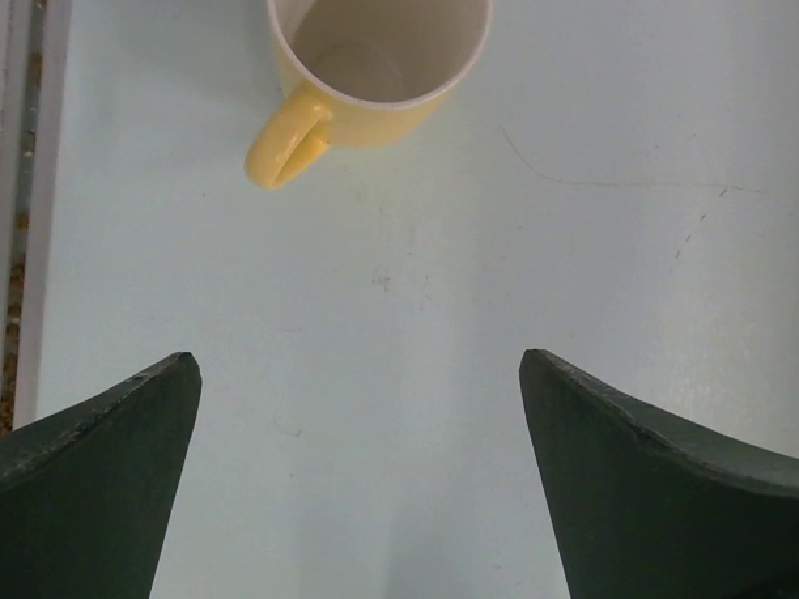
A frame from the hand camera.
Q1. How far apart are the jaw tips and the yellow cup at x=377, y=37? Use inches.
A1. 8.1 inches

